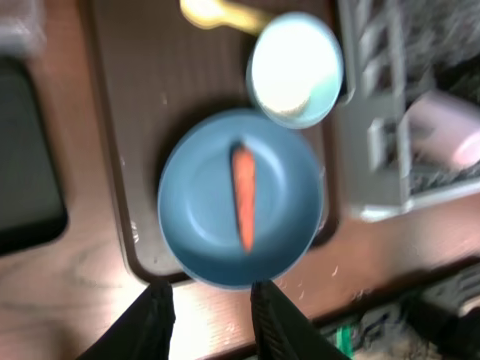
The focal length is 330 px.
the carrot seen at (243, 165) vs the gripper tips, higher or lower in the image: higher
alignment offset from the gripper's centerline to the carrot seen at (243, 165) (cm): 4 right, 8 down
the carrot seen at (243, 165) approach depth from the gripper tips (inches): 11
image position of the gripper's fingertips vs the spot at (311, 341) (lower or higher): higher
